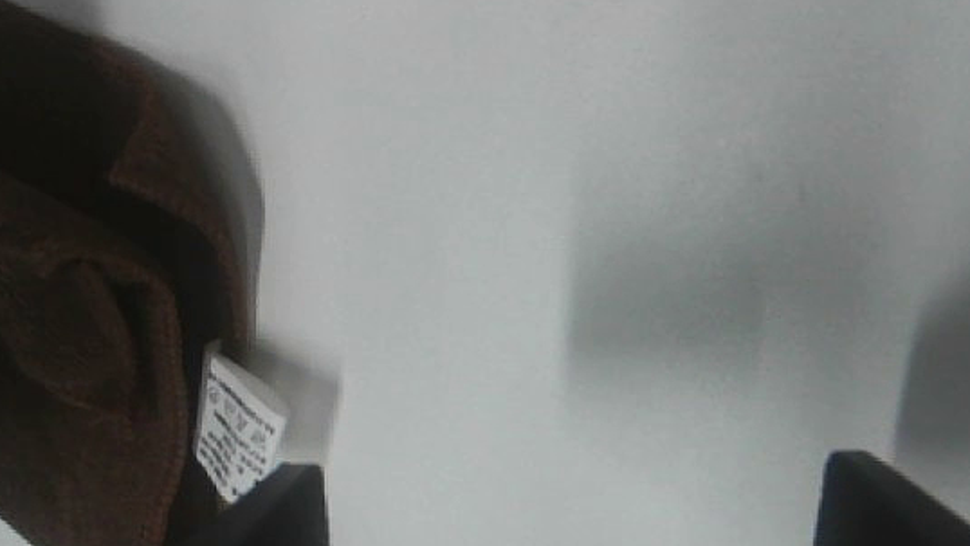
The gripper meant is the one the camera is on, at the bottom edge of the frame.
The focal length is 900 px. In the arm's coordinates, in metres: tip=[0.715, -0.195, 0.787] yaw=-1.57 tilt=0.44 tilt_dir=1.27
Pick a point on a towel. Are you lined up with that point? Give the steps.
Towel: pixel (78, 343)
Going straight down, the gripper lands at: (663, 414)
Offset right in the picture ~ -0.149 m
Offset up in the picture ~ -0.007 m (as if seen from straight overhead; perspective puts the point's pixel above the landing spot)
Picture right, in the arm's axes = (cos(yaw), sin(yaw)) = (cos(-1.57), sin(-1.57)) = (0.001, -1.000)
Picture up, in the arm's axes = (-sin(yaw), cos(yaw)) = (1.000, 0.001)
Move = offset right * picture right + offset up * picture up = -0.149 * (0.001, -1.000) + (-0.007) * (1.000, 0.001) = (-0.007, 0.149) m
Goal = tip + move = (0.715, -0.195) + (-0.007, 0.149) = (0.708, -0.046) m
Length of the move = sqrt((-0.007)**2 + 0.149**2) = 0.149 m
Lined up (within 0.02 m)? 0.149 >= 0.02, so no
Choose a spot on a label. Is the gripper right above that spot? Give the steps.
Label: pixel (242, 420)
Going straight down, the gripper lands at: (663, 414)
Offset right in the picture ~ -0.097 m
Offset up in the picture ~ -0.017 m
Picture right, in the arm's axes = (cos(yaw), sin(yaw)) = (cos(-1.57), sin(-1.57)) = (0.001, -1.000)
Picture up, in the arm's axes = (-sin(yaw), cos(yaw)) = (1.000, 0.001)
Move = offset right * picture right + offset up * picture up = -0.097 * (0.001, -1.000) + (-0.017) * (1.000, 0.001) = (-0.017, 0.097) m
Goal = tip + move = (0.715, -0.195) + (-0.017, 0.097) = (0.698, -0.098) m
Length of the move = sqrt((-0.017)**2 + 0.097**2) = 0.098 m
Lined up (within 0.02 m)? 0.098 >= 0.02, so no
